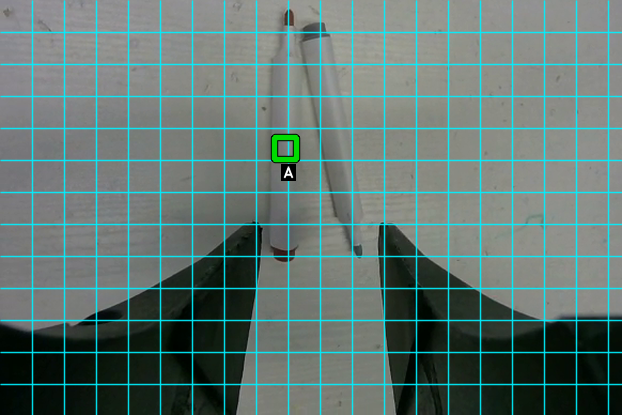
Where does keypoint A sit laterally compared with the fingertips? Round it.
2 centimetres left.
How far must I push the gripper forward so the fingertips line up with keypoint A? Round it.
Approx. 5 centimetres.
